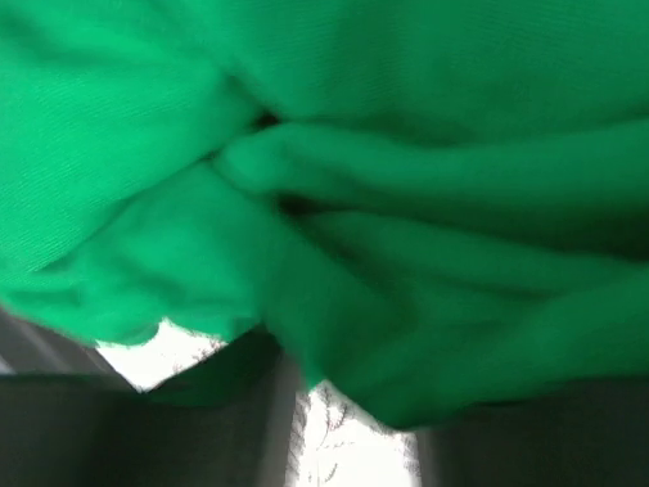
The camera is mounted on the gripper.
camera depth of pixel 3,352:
13.4 in
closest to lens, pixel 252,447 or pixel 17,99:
pixel 252,447
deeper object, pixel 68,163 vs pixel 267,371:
pixel 68,163
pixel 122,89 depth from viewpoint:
4.2 in
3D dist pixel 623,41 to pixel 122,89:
3.9 in
